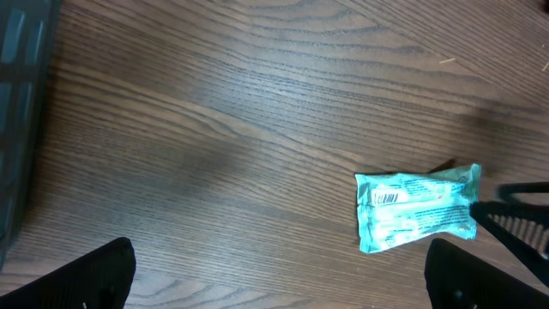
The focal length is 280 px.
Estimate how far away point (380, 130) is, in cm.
27.5
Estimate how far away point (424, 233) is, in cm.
30.0
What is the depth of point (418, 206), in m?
0.29
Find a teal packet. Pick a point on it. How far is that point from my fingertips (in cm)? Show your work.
Where the fingertips would meet: pixel (272, 254), depth ≈ 9.5 cm
Teal packet: pixel (414, 206), depth ≈ 29.3 cm
Ahead = object depth - fingertip depth = 29.3 - 9.5 = 19.8 cm
Right of the fingertips ≈ 14.8 cm
Down from the fingertips ≈ 2.0 cm
Distance = √(ahead² + right² + down²) = √(19.8² + 14.8² + 2.0²) = 24.8 cm
